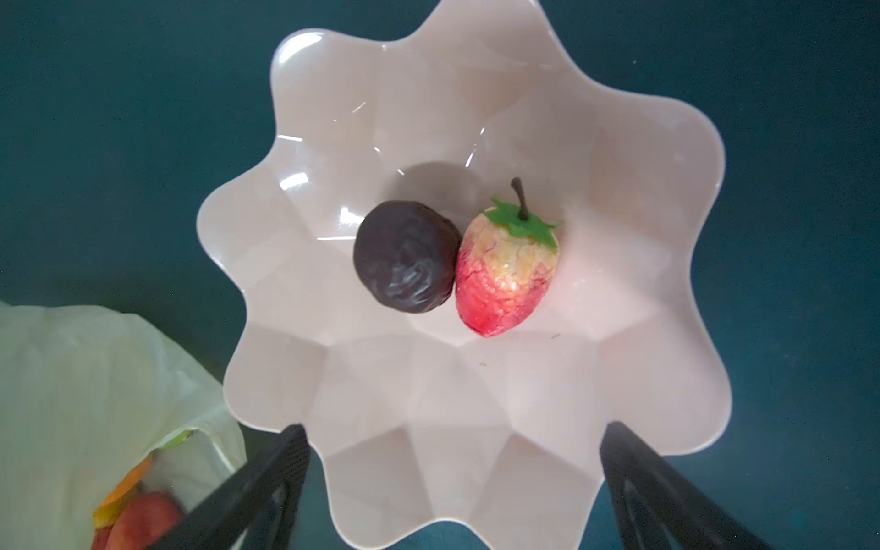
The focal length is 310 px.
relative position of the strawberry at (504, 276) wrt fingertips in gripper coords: right: 0.028 metres, up: 0.022 metres, forward: 0.065 metres
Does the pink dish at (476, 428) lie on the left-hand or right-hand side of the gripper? right
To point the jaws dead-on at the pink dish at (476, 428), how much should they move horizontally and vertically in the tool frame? right: 0.019 metres, down: 0.067 metres
